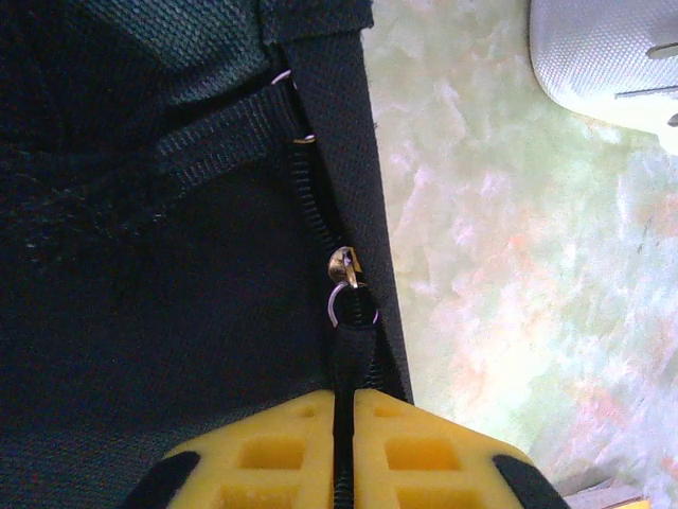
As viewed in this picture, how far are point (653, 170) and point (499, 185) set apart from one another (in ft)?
0.496

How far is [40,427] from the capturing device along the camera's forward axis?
92 millimetres

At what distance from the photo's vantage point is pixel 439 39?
158 mm

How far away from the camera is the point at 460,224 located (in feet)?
0.591

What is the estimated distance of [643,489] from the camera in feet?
1.123

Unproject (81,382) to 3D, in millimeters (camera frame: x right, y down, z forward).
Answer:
(-59, 29, 94)

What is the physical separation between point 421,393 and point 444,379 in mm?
14

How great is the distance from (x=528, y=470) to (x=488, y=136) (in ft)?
0.496

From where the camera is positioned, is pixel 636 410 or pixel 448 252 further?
pixel 636 410

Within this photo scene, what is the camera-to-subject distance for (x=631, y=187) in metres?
0.255

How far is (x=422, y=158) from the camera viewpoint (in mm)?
163

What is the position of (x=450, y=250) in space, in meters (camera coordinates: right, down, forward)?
(0.048, -0.001, 0.180)

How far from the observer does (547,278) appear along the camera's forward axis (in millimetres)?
222

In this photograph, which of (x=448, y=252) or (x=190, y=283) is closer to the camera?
(x=190, y=283)

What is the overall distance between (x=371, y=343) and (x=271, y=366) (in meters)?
0.036

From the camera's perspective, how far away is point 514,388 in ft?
0.729

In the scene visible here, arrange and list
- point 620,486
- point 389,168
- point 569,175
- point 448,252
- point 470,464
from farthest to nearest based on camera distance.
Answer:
point 620,486 → point 569,175 → point 448,252 → point 389,168 → point 470,464
